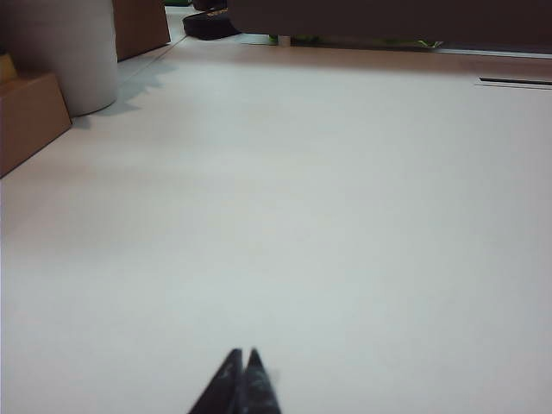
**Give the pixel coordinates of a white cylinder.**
(64, 52)

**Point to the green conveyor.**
This photo doesn't show any green conveyor.

